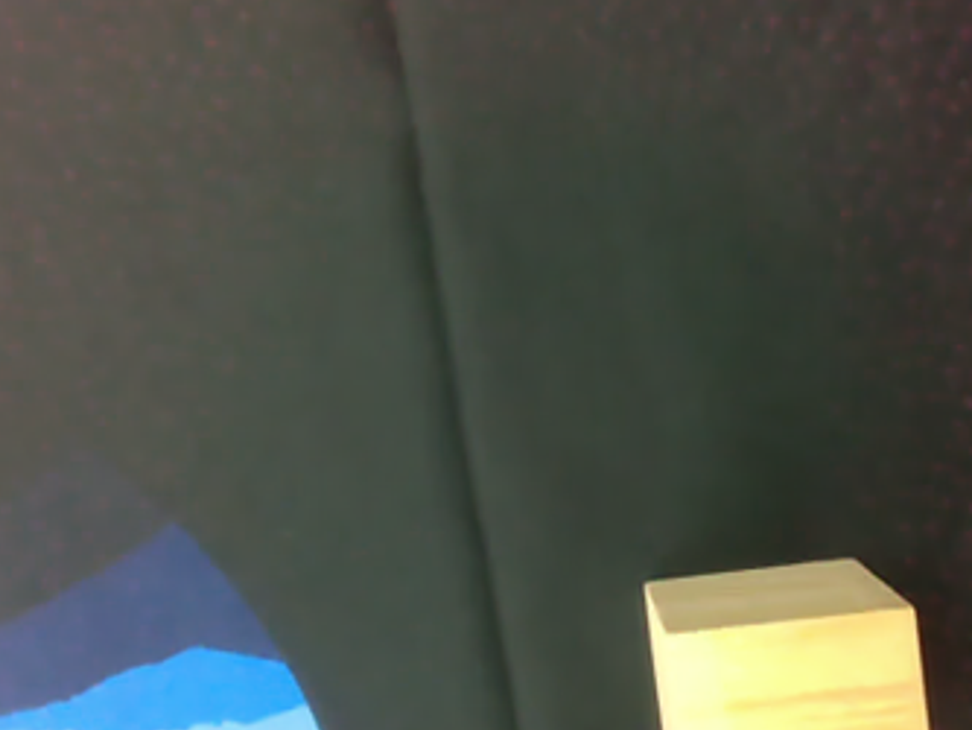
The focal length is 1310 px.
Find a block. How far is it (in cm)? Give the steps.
Pixel: (786, 643)
Opposite edges: (663, 727), (923, 697)
Apparent size = √((923 − 663)² + (727 − 697)²) = 262 px
Physical size ≈ 6.3 cm
Distance from the camera = focal length × physical size / apparent size = 1310 × 6.3 / 262 = 31.5 cm
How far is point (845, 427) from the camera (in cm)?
36.9
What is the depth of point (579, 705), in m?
0.376
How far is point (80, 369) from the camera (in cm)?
36.6
